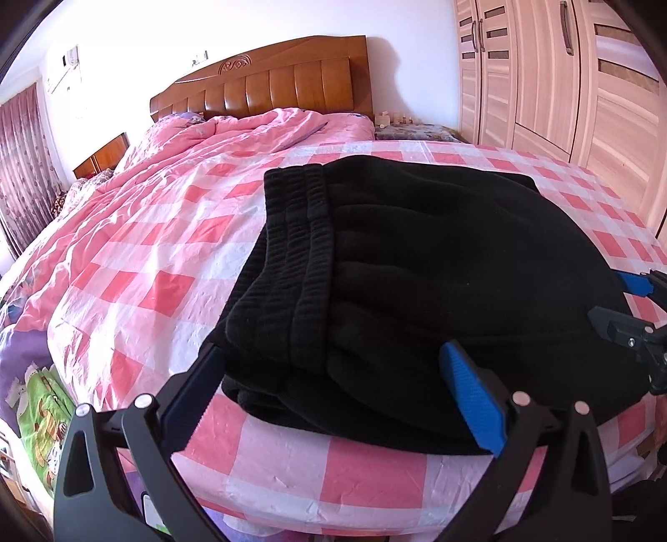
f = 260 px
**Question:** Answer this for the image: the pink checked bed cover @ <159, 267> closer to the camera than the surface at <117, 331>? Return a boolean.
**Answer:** false

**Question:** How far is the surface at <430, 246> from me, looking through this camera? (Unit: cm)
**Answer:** About 15.6 cm from the camera.

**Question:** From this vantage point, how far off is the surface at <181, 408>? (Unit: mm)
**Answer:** 65 mm, roughly.

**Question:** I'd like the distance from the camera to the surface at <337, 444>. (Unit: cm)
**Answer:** Roughly 12.7 cm.

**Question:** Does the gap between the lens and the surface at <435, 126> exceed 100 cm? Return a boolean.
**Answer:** true

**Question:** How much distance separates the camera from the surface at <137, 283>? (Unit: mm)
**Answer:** It's 251 mm away.

